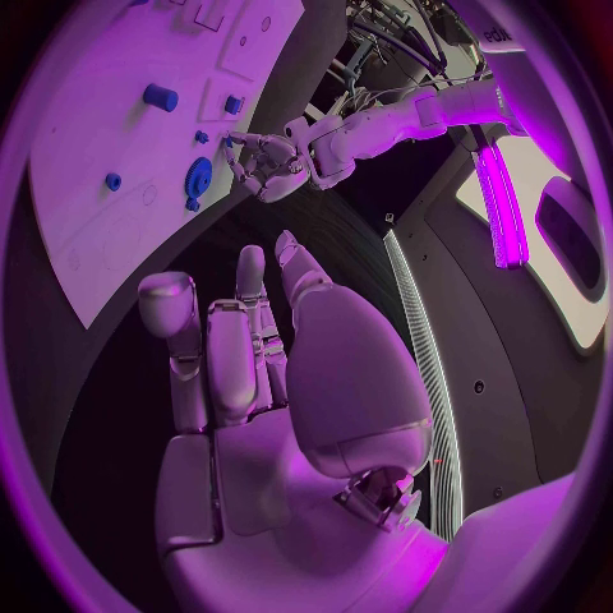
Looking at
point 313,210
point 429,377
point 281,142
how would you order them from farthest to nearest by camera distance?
point 313,210, point 429,377, point 281,142

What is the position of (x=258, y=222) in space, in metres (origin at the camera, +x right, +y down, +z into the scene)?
(-0.287, -0.447, 1.076)

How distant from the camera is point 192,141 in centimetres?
17.4

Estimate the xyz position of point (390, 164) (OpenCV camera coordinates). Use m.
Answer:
(1.393, -1.799, 2.151)

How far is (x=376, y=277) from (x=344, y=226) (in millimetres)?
631

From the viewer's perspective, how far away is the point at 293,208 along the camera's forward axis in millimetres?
1449

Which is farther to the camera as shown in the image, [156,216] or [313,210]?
[313,210]

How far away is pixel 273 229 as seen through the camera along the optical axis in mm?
1141

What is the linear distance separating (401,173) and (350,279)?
6.855 feet

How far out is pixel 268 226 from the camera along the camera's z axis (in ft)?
3.679

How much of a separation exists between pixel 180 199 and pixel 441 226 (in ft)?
8.508

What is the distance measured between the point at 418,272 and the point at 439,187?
1.328 m

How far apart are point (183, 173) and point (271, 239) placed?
88.5 centimetres

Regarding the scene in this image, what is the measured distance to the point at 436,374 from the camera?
3.873ft

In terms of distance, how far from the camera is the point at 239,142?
241mm

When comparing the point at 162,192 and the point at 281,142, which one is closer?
the point at 162,192

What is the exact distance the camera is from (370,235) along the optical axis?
2.503m

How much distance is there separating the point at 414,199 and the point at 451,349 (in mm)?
2215

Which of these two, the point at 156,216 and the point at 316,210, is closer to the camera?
the point at 156,216

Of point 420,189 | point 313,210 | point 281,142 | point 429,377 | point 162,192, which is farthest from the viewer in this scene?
point 420,189

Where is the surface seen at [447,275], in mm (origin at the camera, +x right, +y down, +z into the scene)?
(1557, -267, 1437)

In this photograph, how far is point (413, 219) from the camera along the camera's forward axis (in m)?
2.279

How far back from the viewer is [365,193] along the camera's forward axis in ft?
7.829
